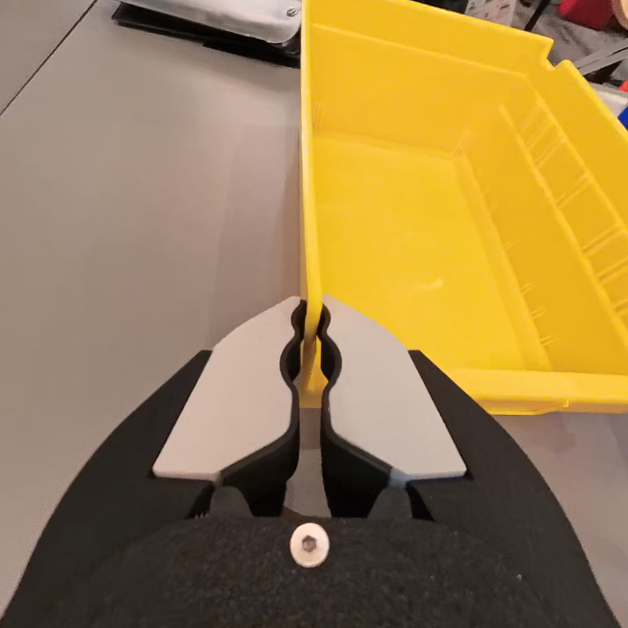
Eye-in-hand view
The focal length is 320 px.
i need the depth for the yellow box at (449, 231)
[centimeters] 28.6 cm
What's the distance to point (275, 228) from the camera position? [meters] 0.250 m
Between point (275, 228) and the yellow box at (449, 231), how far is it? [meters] 0.155 m
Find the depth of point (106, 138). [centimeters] 26.3 cm
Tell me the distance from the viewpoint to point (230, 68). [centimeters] 35.0 cm
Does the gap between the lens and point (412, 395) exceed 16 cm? no
